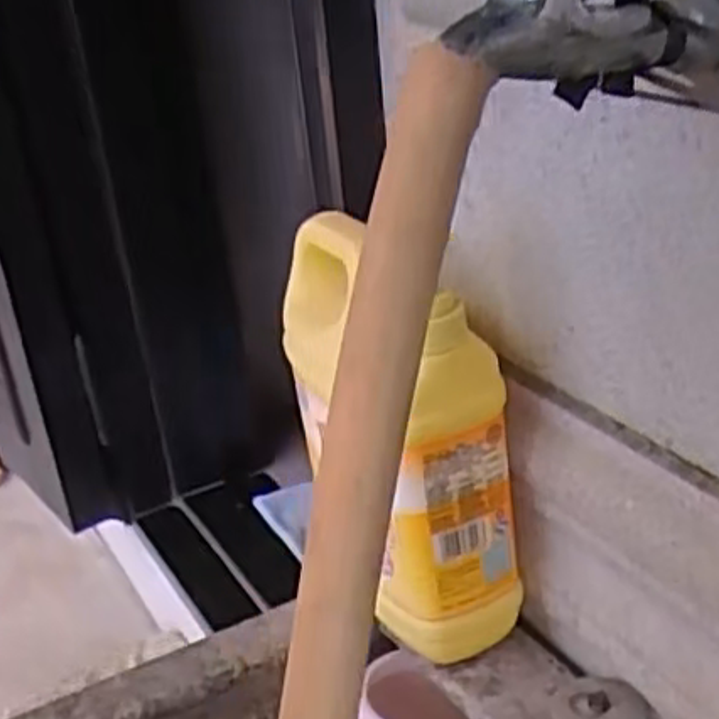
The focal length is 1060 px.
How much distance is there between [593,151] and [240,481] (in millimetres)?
1309

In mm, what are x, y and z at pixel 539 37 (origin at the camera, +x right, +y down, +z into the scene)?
(51, -91, 305)

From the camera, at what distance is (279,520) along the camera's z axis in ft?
5.168

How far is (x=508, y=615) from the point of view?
0.557 metres

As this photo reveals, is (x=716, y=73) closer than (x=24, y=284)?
Yes

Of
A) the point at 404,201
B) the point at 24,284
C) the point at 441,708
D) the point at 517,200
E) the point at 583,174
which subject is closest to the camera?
the point at 404,201

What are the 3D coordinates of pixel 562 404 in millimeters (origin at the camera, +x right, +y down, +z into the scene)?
(101, 22, 520)

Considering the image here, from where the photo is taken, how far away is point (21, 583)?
78.78 inches

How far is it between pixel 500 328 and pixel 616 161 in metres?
0.121

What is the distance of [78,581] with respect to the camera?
6.495 ft

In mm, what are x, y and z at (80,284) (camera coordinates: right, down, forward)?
(-383, -102, 1465)

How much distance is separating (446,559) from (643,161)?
0.707 ft

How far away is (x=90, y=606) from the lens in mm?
1964

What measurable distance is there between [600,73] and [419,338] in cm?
10.4

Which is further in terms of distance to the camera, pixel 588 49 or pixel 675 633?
pixel 675 633

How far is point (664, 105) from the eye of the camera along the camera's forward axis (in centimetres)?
40.4

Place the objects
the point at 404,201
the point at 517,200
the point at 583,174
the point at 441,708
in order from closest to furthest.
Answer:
the point at 404,201
the point at 583,174
the point at 517,200
the point at 441,708

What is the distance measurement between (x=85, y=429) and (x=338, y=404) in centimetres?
135.4

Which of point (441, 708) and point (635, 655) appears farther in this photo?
point (441, 708)

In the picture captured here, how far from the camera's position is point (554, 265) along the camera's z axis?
522 mm

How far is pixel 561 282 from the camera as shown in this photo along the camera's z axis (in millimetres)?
517

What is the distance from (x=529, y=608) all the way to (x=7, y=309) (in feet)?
3.836

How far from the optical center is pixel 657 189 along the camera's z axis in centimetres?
42.7
